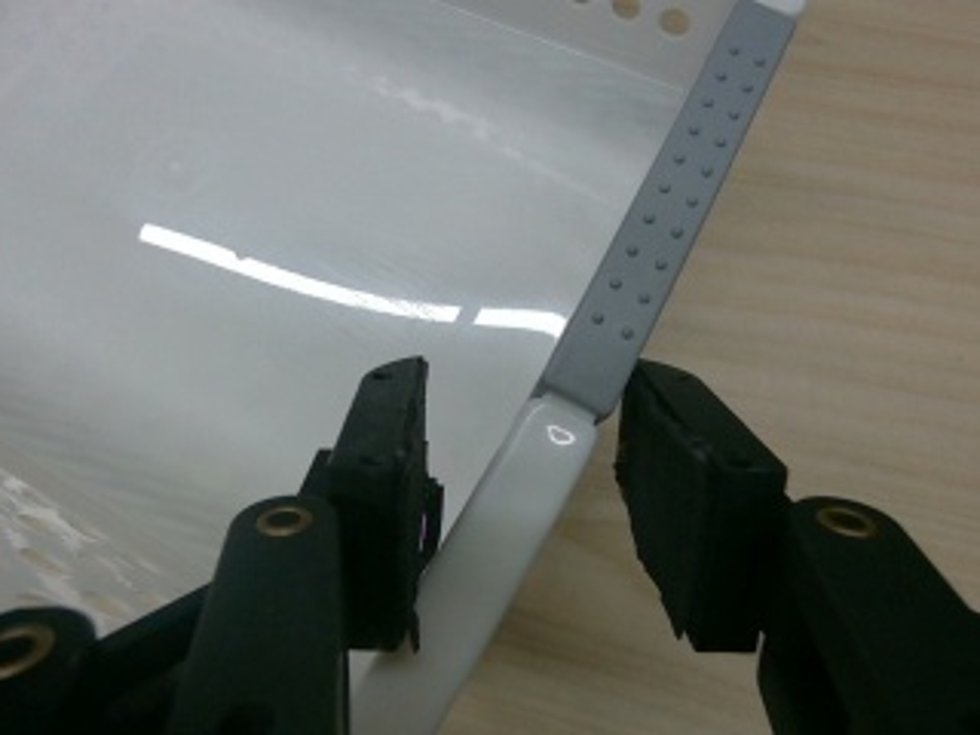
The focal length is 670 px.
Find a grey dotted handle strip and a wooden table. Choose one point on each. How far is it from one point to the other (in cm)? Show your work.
Grey dotted handle strip: at (675, 200), depth ≈ 10.7 cm
Wooden table: at (923, 277), depth ≈ 18.0 cm
Offset in the image plane ≈ 9.1 cm
Depth offset = 18.0 − 10.7 = 7.3 cm
Total distance = √(offset in the image plane² + depth offset²) = √(9.1² + 7.3²) = 11.7 cm
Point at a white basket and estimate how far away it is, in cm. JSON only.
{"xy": [197, 231], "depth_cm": 19.6}
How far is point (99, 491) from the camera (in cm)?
17.1
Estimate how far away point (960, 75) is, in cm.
20.2
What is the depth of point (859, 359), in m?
0.174
